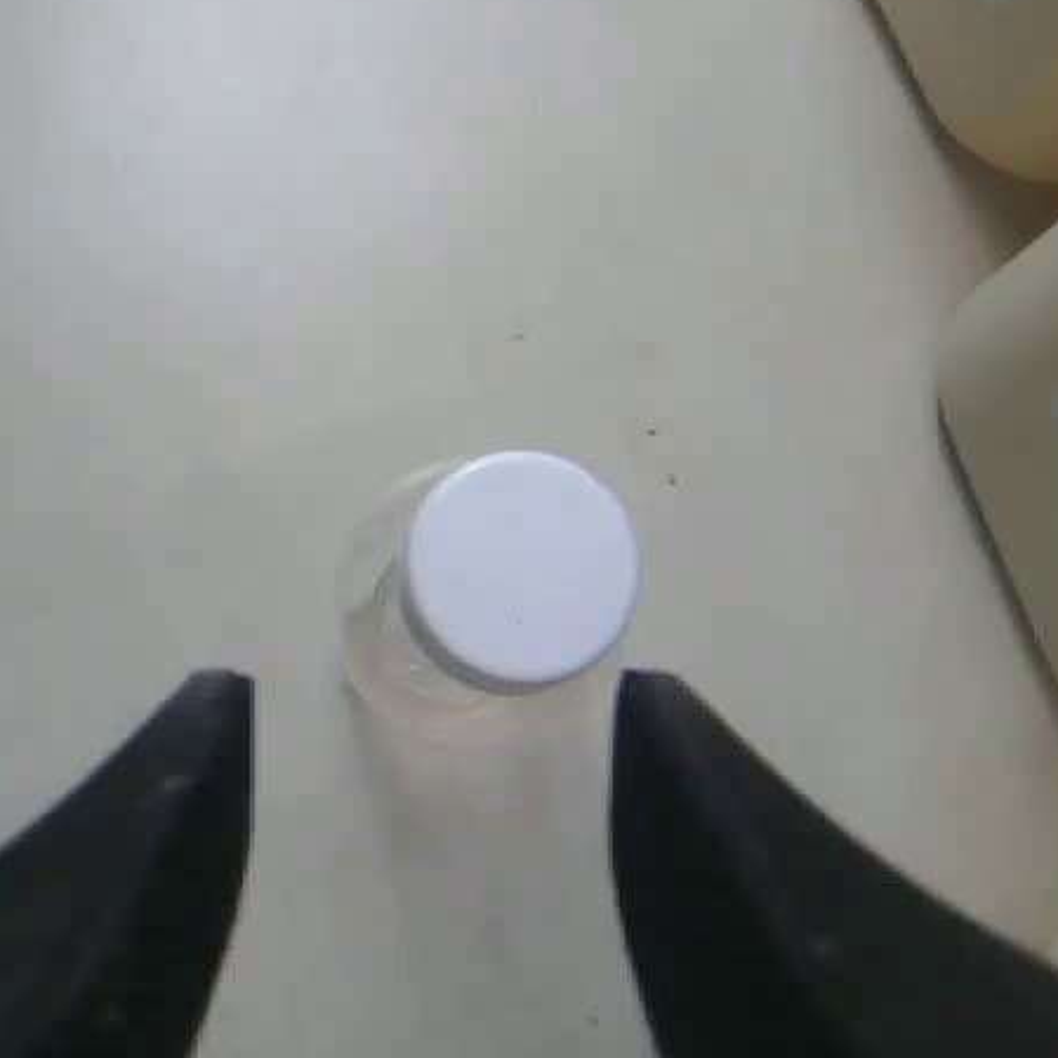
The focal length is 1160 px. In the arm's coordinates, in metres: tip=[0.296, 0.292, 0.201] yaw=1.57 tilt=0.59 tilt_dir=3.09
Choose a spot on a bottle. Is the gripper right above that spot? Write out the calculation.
Bottle: at (507, 590)
Where the gripper would land: (401, 727)
Gap right in the image: about 0.014 m
Gap up in the image: about 0.023 m
Image right, in the arm's axes = (cos(yaw), sin(yaw)) = (cos(1.57), sin(1.57)) = (0.001, 1.000)
Image up, in the arm's axes = (-sin(yaw), cos(yaw)) = (-1.000, 0.001)
Move = gap right * image right + gap up * image up = 0.014 * (0.001, 1.000) + 0.023 * (-1.000, 0.001) = (-0.023, 0.014) m
New position = tip + move = (0.296, 0.292) + (-0.023, 0.014) = (0.273, 0.306) m
Length of the move = sqrt((-0.023)^2 + 0.014^2) = 0.027 m
Lined up (within 0.02 m)? 0.027 >= 0.02, so no
